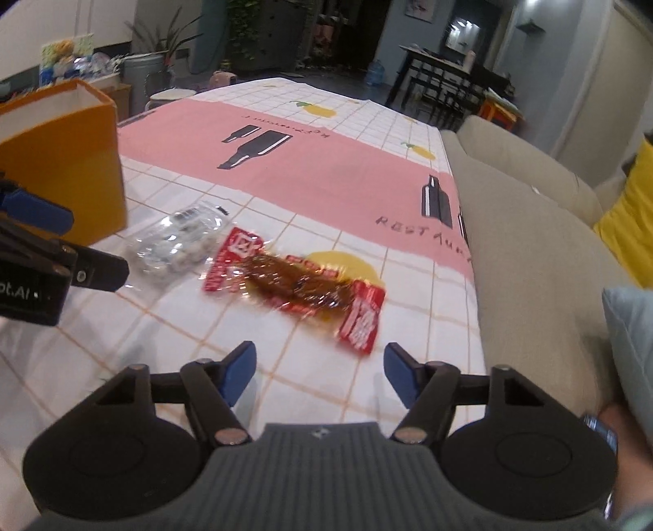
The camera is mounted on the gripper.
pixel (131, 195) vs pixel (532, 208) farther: Pixel (532, 208)
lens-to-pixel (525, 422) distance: 53 mm
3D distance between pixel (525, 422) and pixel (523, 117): 2782 mm
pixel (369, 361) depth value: 199 mm
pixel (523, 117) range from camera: 1871 mm
